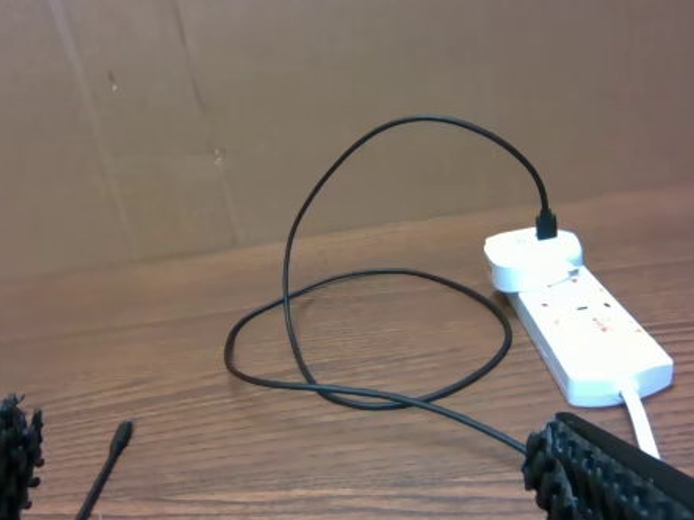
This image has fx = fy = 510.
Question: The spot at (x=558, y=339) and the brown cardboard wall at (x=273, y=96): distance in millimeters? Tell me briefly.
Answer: ~395mm

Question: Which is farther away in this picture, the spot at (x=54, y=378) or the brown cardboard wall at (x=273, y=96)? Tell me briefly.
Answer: It would be the brown cardboard wall at (x=273, y=96).

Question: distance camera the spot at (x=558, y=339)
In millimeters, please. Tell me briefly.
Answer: Close to 361mm.

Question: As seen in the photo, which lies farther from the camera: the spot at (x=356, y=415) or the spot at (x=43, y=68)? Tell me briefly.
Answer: The spot at (x=43, y=68) is more distant.

